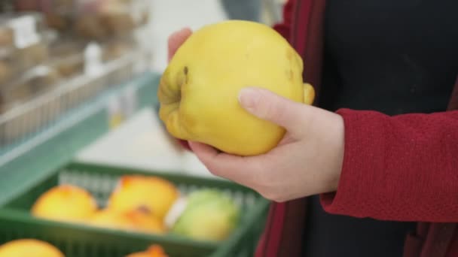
the green fruit at x=208, y=216 est. width	8.0cm
measured depth of the green fruit at x=208, y=216	114.2cm
